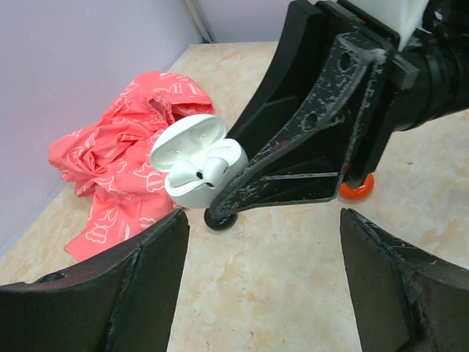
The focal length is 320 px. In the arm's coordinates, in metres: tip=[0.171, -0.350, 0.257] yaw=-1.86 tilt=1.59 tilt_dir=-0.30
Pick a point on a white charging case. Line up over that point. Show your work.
White charging case: pixel (195, 139)
Where the gripper would land: (347, 345)
Error right in the picture ≈ -0.036 m
Error up in the picture ≈ 0.050 m
Picture right, in the arm's axes = (cos(yaw), sin(yaw)) = (cos(-1.86), sin(-1.86)) = (-0.285, -0.958)
Picture up, in the arm's axes = (-sin(yaw), cos(yaw)) = (0.958, -0.285)
Move = error right × picture right + error up × picture up = -0.036 × (-0.285, -0.958) + 0.050 × (0.958, -0.285) = (0.058, 0.020) m
Goal = tip + move = (0.171, -0.350) + (0.058, 0.020) = (0.229, -0.330) m
Distance to move = √(0.058² + 0.020²) = 0.061 m
Lined up already (within 0.02 m)? 0.061 ≥ 0.02, so no
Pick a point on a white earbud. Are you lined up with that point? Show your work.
White earbud: pixel (215, 166)
Where the gripper would land: (347, 345)
Error right in the picture ≈ -0.025 m
Error up in the picture ≈ 0.033 m
Picture right, in the arm's axes = (cos(yaw), sin(yaw)) = (cos(-1.86), sin(-1.86)) = (-0.285, -0.958)
Picture up, in the arm's axes = (-sin(yaw), cos(yaw)) = (0.958, -0.285)
Move = error right × picture right + error up × picture up = -0.025 × (-0.285, -0.958) + 0.033 × (0.958, -0.285) = (0.039, 0.015) m
Goal = tip + move = (0.171, -0.350) + (0.039, 0.015) = (0.210, -0.335) m
Distance to move = √(0.039² + 0.015²) = 0.042 m
Lined up (within 0.02 m)? 0.042 ≥ 0.02, so no
